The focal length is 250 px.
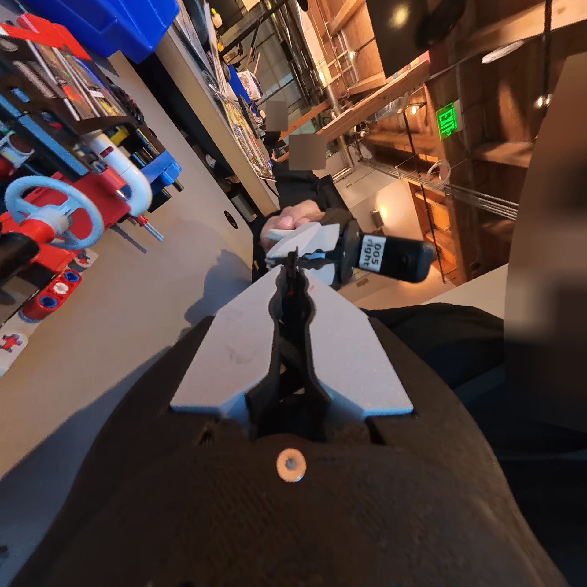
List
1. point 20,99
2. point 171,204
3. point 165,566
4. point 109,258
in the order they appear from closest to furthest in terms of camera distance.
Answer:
point 165,566
point 20,99
point 109,258
point 171,204

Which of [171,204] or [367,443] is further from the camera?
[171,204]

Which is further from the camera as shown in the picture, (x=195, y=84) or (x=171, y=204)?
(x=195, y=84)

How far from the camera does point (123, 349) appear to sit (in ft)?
0.43

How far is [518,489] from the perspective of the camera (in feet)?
0.67

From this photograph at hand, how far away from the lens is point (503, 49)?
2.31 metres

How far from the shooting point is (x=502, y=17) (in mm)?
2532

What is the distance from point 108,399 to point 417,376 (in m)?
0.13

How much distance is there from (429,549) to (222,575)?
0.03 meters

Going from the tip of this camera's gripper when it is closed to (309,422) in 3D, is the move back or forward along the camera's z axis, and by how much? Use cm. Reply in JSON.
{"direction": "forward", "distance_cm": 12.0}

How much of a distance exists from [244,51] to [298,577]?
7.08 meters

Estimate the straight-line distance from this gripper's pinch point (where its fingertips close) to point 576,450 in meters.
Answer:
0.28

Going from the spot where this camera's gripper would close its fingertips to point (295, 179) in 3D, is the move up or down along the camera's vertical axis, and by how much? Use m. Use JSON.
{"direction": "up", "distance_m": 0.477}

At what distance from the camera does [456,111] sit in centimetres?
320.4

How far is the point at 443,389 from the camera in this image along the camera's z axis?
0.226ft

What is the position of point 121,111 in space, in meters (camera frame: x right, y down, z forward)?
(-0.073, -0.077, 0.105)

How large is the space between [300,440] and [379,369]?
223mm

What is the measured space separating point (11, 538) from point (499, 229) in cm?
512.4

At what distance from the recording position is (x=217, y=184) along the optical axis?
0.44 metres

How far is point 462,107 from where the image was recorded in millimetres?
3244

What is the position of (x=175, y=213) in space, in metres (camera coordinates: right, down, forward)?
(-0.121, -0.082, 0.253)

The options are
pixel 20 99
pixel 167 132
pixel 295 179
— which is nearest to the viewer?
pixel 20 99

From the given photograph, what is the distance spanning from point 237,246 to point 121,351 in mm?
270

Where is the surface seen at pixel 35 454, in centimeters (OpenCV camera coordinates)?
(-8.7, 5.4, 8.3)

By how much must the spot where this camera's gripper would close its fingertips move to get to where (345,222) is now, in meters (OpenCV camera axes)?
(0.056, -0.060, 0.108)

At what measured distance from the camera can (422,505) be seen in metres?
0.04

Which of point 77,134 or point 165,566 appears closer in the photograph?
point 165,566
